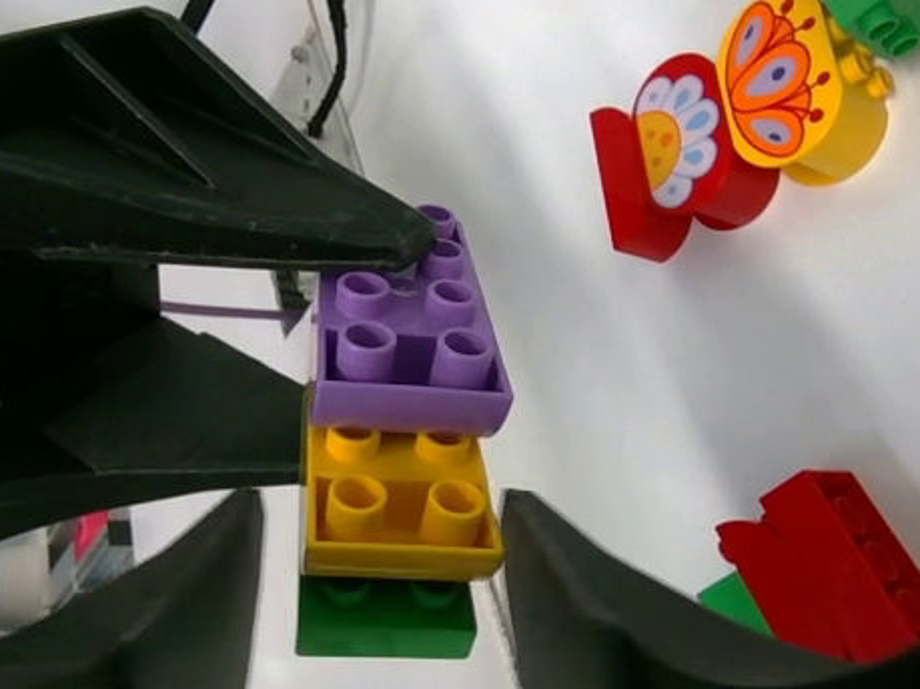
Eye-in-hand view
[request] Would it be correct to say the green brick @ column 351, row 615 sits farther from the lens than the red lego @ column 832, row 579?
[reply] no
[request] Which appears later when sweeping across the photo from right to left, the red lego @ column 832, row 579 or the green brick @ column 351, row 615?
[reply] the green brick
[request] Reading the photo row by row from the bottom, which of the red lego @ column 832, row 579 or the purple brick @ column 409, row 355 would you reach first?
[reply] the red lego
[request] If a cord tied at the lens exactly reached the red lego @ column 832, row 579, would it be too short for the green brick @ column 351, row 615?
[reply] no
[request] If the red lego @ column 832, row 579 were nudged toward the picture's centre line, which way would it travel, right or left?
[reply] left
